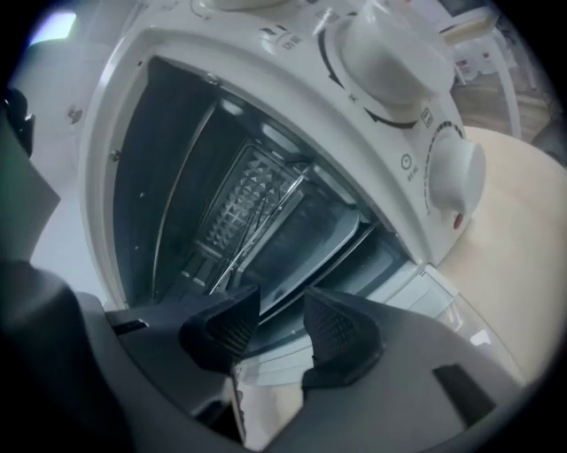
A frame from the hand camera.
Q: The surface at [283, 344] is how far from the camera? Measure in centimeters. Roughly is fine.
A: Approximately 14 centimeters.
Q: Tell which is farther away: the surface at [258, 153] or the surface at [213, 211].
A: The surface at [213, 211].
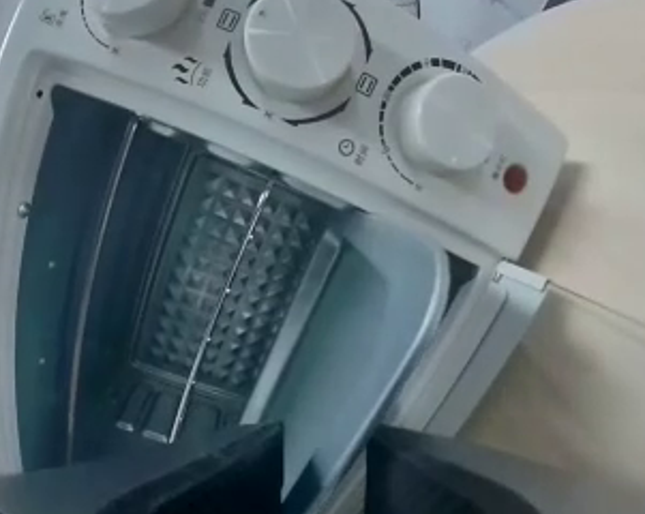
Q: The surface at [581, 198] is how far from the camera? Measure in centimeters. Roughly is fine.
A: Approximately 14 centimeters.
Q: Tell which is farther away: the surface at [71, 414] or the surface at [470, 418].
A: The surface at [71, 414].
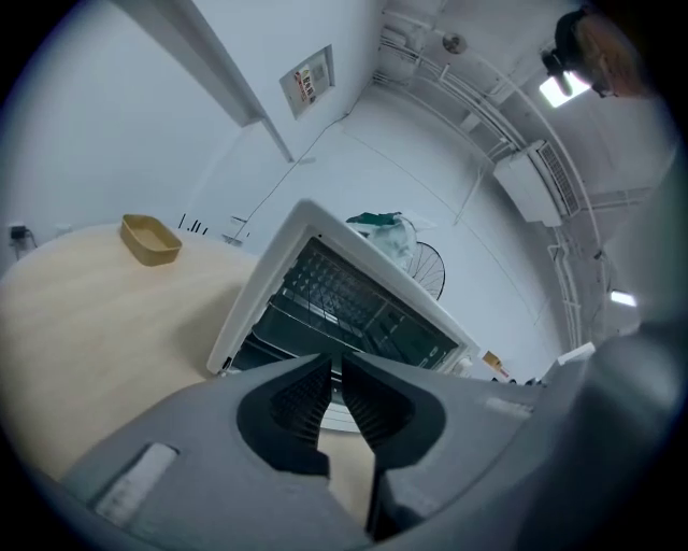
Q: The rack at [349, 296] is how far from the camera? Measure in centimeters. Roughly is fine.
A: Approximately 45 centimeters.
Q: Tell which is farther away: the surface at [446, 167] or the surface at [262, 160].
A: The surface at [446, 167].
